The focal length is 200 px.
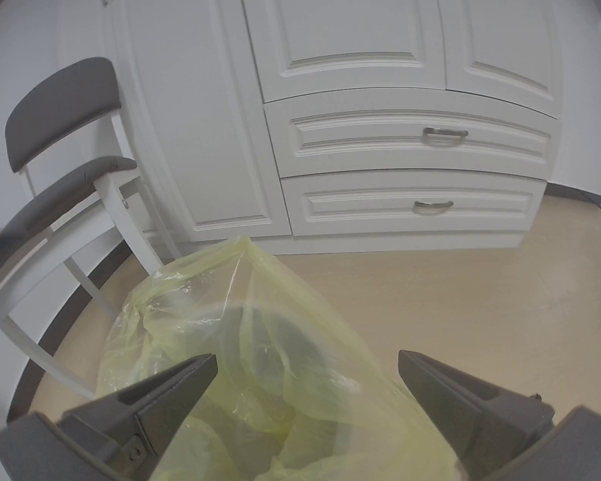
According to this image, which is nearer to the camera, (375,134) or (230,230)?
(375,134)

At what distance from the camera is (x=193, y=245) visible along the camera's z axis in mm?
711

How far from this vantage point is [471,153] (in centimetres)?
36.0

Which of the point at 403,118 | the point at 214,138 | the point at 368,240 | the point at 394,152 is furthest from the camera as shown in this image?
the point at 368,240

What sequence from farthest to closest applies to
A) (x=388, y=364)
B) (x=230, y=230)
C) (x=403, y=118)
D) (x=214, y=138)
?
(x=230, y=230)
(x=214, y=138)
(x=403, y=118)
(x=388, y=364)

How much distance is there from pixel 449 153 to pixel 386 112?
0.176m

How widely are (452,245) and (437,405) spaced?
2.114 ft

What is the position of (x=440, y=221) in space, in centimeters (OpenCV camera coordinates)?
(39.2, -6.1, 48.5)

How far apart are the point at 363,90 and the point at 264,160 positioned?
277 mm

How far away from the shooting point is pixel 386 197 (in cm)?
48.2

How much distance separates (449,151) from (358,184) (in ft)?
0.769

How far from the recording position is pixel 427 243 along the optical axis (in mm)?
542

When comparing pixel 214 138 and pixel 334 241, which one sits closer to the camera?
pixel 214 138

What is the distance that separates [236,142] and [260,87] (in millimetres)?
142

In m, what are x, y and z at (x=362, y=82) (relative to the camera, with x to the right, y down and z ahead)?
(0.125, -0.329, 0.342)

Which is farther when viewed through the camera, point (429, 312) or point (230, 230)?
point (230, 230)

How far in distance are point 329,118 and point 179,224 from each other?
59.0 cm

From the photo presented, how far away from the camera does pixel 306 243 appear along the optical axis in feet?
2.031

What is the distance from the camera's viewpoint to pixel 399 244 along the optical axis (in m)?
0.562

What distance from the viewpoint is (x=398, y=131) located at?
1.246 ft

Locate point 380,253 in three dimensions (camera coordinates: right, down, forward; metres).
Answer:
(0.248, 0.039, 0.587)

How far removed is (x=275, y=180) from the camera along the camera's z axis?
1.659ft

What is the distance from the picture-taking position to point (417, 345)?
1.103 ft
